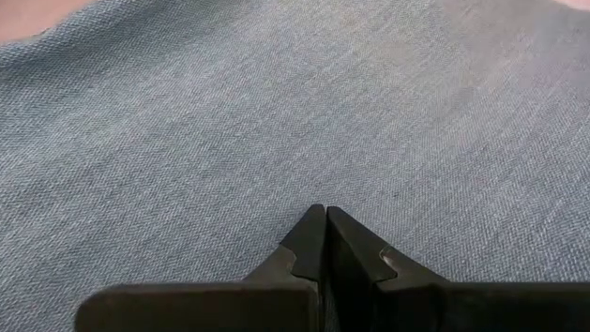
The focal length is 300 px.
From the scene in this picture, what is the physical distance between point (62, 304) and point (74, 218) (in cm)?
3.0

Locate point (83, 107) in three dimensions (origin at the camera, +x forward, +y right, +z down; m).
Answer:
(0.132, -0.092, -0.026)

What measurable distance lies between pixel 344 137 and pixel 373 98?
2.8cm

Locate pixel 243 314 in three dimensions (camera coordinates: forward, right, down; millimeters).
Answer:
(36, -6, 18)

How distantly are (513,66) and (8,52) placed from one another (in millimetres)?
240

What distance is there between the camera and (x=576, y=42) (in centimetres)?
17.3

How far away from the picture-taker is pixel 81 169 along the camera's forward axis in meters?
0.118

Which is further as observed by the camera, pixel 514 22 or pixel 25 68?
pixel 514 22

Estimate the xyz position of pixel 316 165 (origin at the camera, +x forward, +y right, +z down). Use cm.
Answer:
(13.0, 0.9, 0.0)

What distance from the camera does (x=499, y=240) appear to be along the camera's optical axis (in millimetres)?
121

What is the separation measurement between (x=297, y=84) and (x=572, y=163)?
5.27 inches

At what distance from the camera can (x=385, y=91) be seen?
152 millimetres

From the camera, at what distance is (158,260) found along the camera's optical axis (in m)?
0.106

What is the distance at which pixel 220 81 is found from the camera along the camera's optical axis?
146mm

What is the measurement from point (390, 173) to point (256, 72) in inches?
3.15

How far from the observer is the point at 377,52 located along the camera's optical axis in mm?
161

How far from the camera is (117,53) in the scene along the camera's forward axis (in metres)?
0.140

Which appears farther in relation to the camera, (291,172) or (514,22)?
(514,22)

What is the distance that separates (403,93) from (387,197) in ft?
0.193

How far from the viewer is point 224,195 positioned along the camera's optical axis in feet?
0.392
